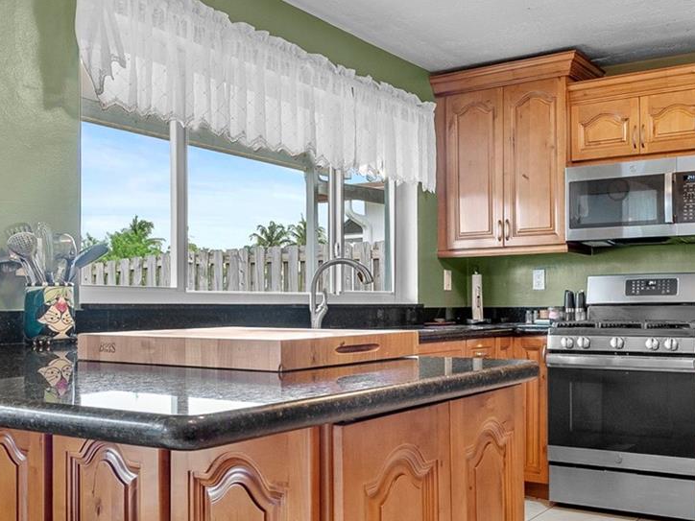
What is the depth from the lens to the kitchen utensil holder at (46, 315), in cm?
235.5
